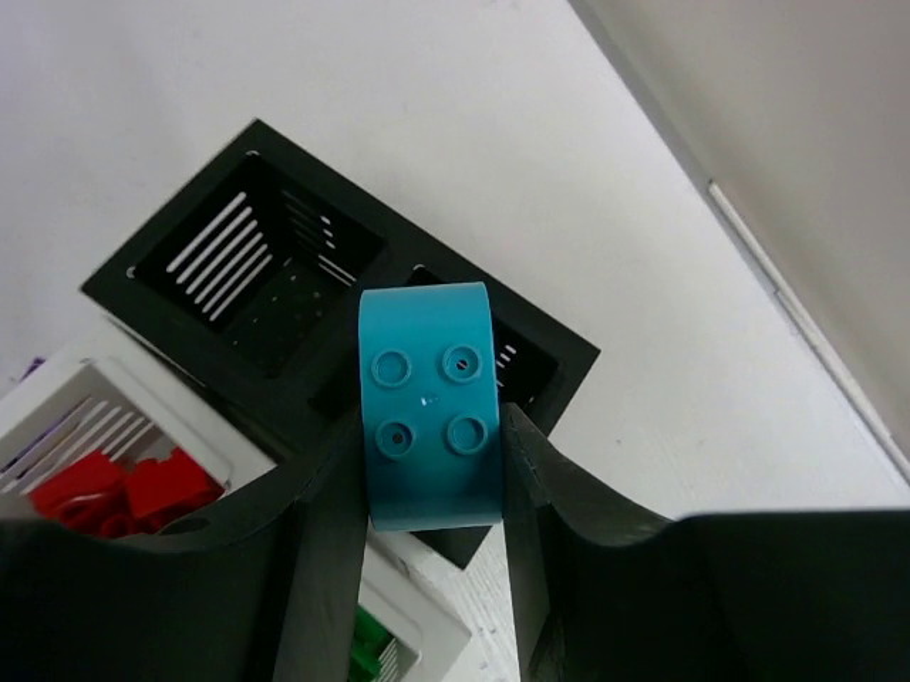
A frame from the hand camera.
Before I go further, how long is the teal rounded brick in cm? Maybe 6.0 cm.
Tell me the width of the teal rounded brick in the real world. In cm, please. Just about 3.2 cm.
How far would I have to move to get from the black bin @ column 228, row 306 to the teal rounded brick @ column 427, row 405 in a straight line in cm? ~22.4 cm
